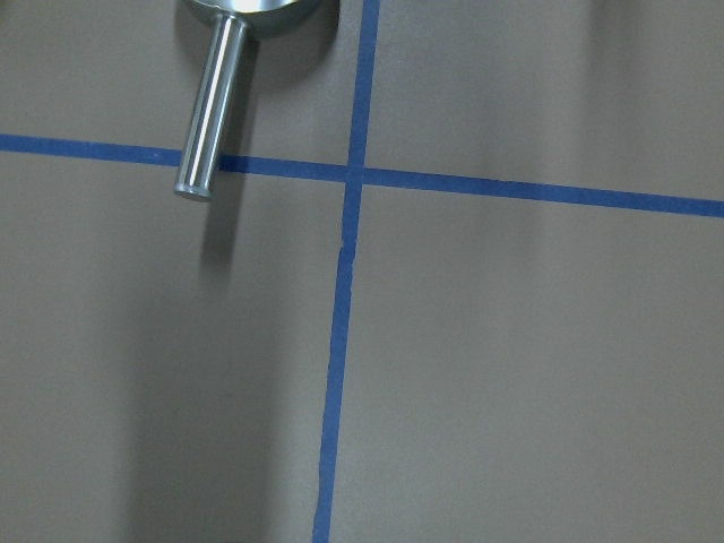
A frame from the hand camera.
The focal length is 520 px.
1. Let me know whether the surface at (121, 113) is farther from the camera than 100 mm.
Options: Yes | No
Yes
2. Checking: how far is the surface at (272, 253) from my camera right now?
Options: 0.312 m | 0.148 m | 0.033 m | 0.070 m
0.312 m
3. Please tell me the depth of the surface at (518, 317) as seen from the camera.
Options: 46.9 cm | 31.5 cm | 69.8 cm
31.5 cm
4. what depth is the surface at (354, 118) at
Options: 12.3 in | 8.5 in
12.3 in
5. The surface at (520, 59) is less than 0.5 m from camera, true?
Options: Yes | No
Yes
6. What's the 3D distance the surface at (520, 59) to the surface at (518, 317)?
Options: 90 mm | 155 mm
155 mm
